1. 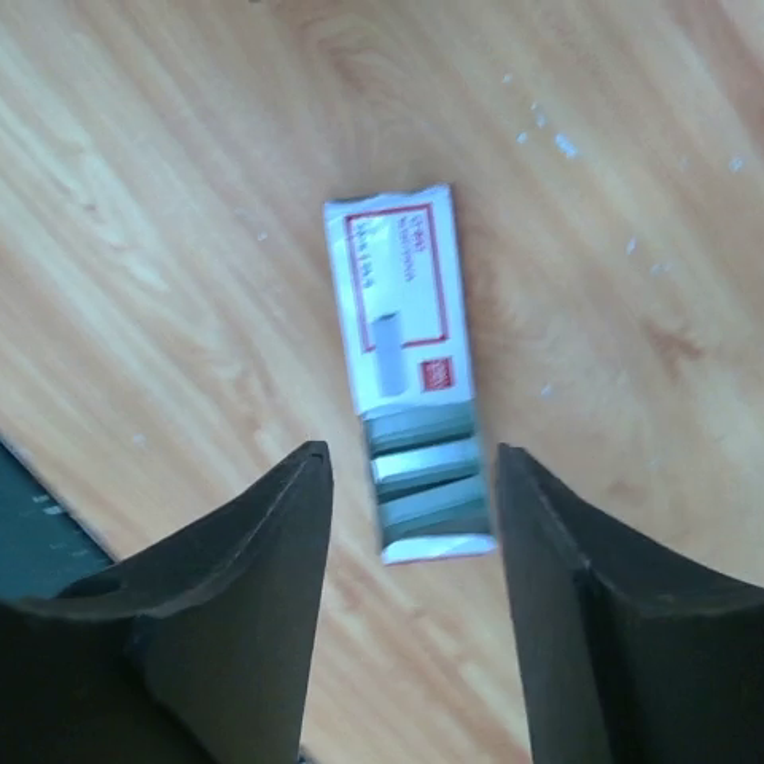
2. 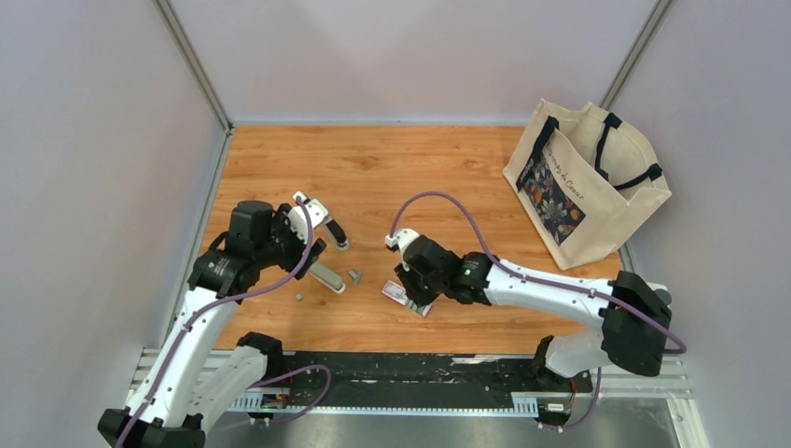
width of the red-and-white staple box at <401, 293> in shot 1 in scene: 39 millimetres.
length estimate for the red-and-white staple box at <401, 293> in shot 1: 122 millimetres.
